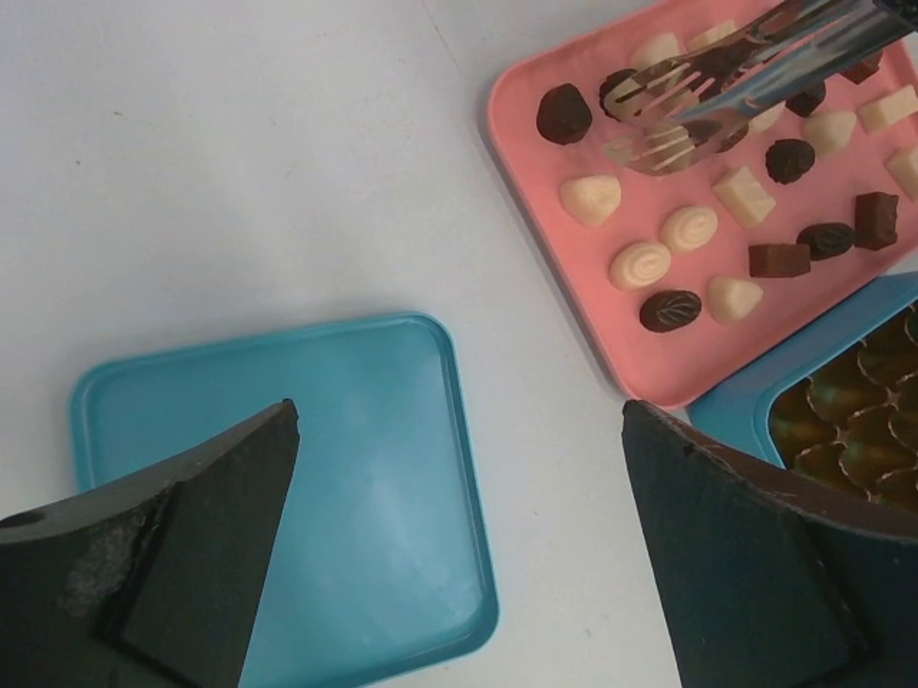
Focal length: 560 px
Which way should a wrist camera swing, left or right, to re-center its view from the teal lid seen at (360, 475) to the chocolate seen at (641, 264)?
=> right
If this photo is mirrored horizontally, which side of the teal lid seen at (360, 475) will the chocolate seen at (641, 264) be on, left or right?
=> left
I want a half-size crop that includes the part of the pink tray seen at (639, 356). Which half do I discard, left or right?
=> left
